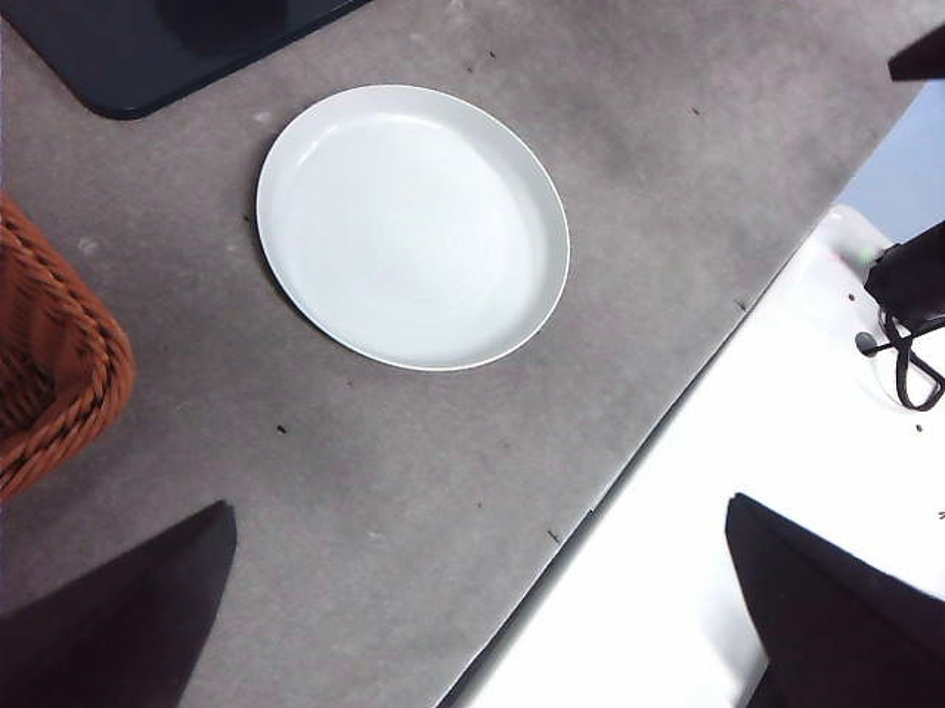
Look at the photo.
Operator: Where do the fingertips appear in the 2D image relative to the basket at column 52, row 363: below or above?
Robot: Below
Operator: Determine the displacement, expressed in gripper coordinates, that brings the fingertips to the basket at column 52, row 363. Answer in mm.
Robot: 195 mm to the left; 39 mm down; 178 mm forward
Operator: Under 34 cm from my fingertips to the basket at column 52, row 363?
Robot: Yes
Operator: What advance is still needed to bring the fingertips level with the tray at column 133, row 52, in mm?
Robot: About 314 mm
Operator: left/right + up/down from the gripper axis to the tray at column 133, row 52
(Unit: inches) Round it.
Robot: 8 in to the left; 4 in up
